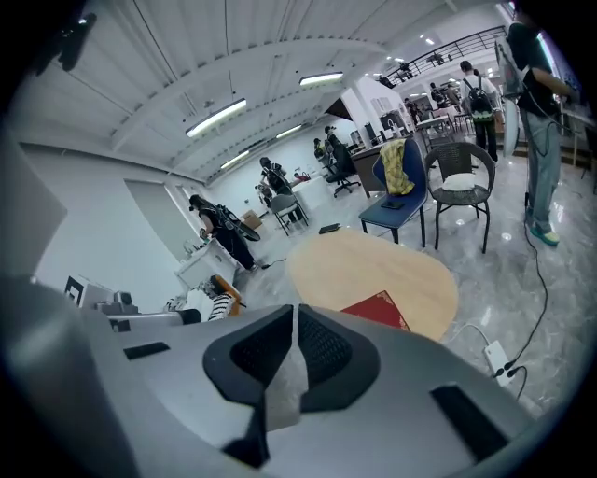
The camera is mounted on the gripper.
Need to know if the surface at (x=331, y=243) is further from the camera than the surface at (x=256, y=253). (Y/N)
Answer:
N.
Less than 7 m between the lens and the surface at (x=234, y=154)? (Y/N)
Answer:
Y.
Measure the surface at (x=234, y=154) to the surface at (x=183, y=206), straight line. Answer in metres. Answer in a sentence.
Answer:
It's about 2.85 m.
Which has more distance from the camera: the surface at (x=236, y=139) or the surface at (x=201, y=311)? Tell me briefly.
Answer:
The surface at (x=236, y=139), by depth.
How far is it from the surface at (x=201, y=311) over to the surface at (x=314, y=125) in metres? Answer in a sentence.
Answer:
It comes to 6.68 m.
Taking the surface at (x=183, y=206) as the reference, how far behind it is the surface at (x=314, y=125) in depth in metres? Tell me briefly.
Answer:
1.92 m.
